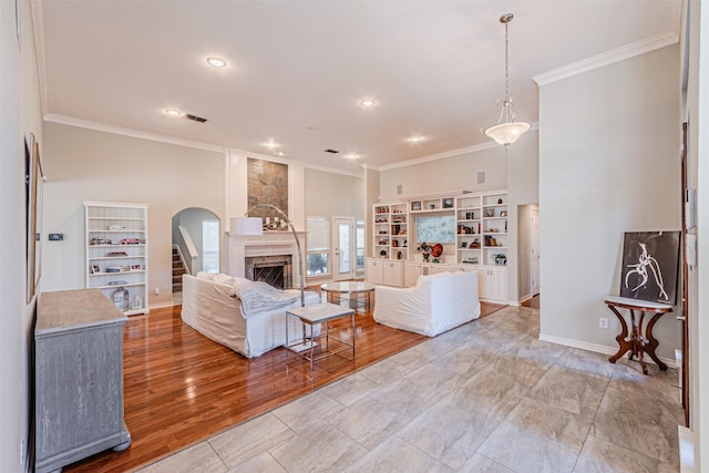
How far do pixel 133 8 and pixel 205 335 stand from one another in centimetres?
384

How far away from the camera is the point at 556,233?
4.03 m

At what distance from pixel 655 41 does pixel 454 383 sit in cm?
409

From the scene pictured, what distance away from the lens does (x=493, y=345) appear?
4109 mm

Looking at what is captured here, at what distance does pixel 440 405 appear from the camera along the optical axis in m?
2.69

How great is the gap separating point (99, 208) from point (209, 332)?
3.22 m

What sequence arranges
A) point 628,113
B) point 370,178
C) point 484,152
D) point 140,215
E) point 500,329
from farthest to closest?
point 370,178
point 484,152
point 140,215
point 500,329
point 628,113

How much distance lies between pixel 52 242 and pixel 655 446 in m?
7.61

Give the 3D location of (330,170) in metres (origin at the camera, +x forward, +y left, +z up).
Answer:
(9.29, 0.69, 1.94)

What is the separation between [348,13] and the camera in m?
2.86

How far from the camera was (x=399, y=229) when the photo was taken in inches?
343

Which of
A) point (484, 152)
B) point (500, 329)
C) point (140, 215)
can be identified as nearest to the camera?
point (500, 329)

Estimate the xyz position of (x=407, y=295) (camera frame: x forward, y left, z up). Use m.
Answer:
(4.70, -0.78, -0.87)

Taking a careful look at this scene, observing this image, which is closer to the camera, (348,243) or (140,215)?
(140,215)

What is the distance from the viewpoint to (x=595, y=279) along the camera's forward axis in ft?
12.4

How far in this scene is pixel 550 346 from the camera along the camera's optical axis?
3988 millimetres

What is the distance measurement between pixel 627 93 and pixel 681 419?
3237 millimetres

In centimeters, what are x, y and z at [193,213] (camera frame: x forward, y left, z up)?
(893, 452, 65)

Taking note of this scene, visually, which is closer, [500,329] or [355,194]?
[500,329]

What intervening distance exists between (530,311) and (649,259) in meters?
2.67

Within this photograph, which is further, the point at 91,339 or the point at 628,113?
the point at 628,113

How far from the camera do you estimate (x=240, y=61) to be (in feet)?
11.8

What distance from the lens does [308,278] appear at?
8.87 meters
